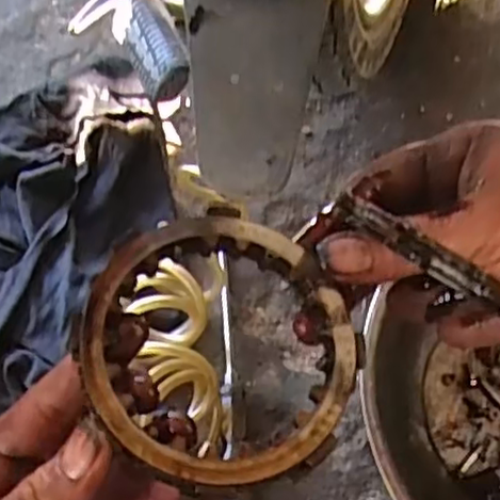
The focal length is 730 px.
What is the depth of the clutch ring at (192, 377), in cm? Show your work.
Edges: (75, 351), (362, 351)
True size ≈ 10.8 cm
Size in the image = 362 - 75 = 287 px
Depth = focal length · true size / size in the image = 730 · 10.8 / 287 = 27.5 cm
